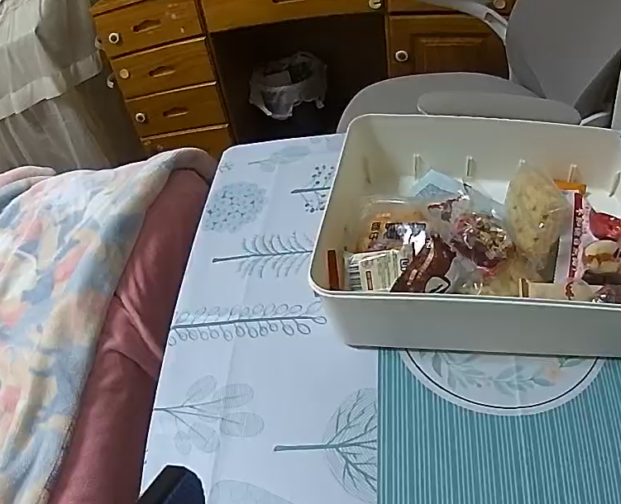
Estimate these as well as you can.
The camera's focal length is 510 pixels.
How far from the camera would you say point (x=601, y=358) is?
It's about 39.5 centimeters away.
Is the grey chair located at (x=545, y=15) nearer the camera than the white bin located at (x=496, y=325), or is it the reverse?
Going with the white bin.
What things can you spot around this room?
There is a white bin of packaged items, a table with a patterned cloth, a grey chair, a wooden desk with drawers, a small lined trash bin and a patterned blanket.
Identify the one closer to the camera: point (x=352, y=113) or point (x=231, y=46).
Going with point (x=352, y=113).
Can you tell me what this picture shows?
It shows an open white bin holding packaged food on a cloth-covered table in a home, with a chair and a wooden desk behind it.
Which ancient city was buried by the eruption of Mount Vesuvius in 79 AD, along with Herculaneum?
Pompeii was buried by that eruption.
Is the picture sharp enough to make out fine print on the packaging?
No, the image is a bit soft, so the small print on the packaging is hard to read.
